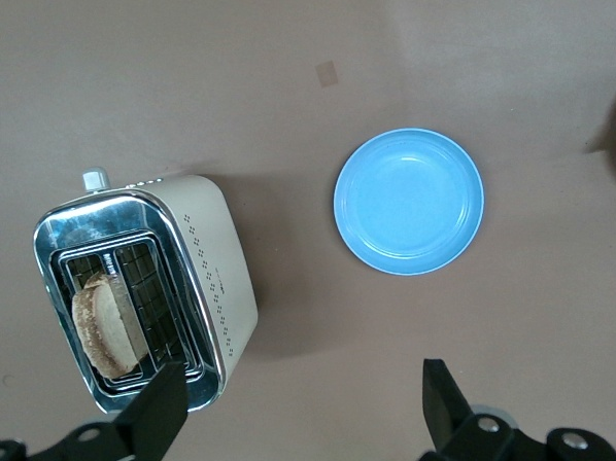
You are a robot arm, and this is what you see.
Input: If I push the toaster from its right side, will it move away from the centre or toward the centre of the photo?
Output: Away from the centre
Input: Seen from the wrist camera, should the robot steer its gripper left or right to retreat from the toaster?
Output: Right
